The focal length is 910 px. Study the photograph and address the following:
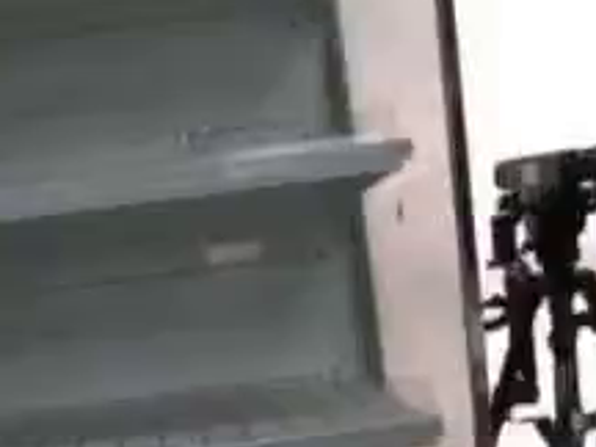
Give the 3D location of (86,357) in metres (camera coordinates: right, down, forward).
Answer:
(-0.350, 0.221, 1.473)

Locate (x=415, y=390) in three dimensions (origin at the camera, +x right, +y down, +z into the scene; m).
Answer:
(0.193, 0.282, 1.557)

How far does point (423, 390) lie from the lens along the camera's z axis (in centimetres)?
156.7

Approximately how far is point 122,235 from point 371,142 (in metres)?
0.483

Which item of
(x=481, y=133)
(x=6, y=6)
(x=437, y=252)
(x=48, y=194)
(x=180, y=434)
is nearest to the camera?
(x=48, y=194)

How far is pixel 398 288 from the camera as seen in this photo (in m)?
1.569

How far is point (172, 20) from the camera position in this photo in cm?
155.4

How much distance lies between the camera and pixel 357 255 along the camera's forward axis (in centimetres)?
156.2

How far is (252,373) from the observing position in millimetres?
1526

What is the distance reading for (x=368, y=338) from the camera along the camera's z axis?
1.556 m

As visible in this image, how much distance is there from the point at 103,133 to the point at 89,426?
0.492m

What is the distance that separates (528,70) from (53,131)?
91.6 centimetres

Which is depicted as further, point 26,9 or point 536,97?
point 536,97

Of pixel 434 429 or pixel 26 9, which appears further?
pixel 26 9

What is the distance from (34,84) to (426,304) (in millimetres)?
750

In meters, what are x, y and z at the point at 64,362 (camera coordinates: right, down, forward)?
(-0.386, 0.229, 1.465)

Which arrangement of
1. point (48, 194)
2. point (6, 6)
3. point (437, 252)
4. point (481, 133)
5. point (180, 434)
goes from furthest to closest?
point (481, 133) → point (437, 252) → point (6, 6) → point (180, 434) → point (48, 194)

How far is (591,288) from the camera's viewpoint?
135.7cm

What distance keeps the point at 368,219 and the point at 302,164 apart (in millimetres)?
400

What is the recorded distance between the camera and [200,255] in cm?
151.6

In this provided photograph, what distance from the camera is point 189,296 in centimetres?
151.0

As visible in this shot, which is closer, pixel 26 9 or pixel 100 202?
pixel 100 202

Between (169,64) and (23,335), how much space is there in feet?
1.682
